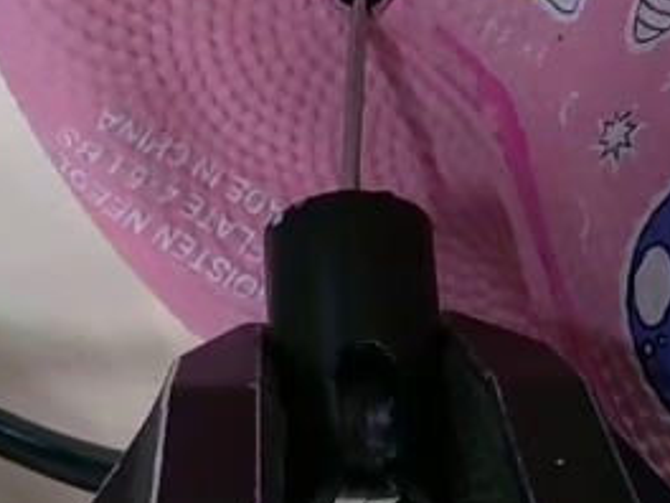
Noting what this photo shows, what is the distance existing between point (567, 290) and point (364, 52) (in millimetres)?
34

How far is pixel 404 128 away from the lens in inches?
4.56

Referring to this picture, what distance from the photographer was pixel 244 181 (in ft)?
0.385

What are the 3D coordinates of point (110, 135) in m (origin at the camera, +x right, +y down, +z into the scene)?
(-0.026, -0.013, 0.115)

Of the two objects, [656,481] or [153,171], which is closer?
[656,481]

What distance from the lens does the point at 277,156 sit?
0.117 metres

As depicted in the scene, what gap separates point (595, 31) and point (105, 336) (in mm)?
108

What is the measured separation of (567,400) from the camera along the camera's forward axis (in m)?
0.082

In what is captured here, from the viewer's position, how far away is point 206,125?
11.5cm

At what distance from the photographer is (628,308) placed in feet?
0.320

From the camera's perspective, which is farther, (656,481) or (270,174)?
(270,174)

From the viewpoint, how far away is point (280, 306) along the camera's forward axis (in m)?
0.098

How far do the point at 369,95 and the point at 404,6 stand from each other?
0.011m

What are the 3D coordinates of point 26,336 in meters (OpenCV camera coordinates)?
(-0.056, 0.015, 0.177)

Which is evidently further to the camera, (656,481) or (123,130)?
(123,130)

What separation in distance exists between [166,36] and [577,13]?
44 millimetres

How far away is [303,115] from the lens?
11.5 centimetres
